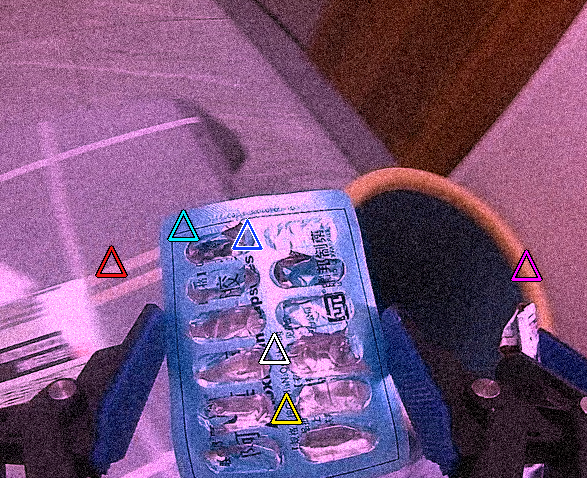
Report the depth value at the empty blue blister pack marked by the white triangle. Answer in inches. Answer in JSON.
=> {"estimate_in": 4.3}
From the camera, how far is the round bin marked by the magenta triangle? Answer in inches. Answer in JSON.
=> {"estimate_in": 14.1}
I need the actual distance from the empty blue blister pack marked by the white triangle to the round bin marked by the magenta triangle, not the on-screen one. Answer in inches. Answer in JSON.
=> {"estimate_in": 14.0}
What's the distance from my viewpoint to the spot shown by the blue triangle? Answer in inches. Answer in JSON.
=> {"estimate_in": 4.9}
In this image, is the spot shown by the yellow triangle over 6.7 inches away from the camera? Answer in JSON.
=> {"estimate": false}
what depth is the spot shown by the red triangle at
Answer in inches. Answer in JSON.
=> {"estimate_in": 9.8}
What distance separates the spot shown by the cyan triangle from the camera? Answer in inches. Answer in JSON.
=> {"estimate_in": 5.0}
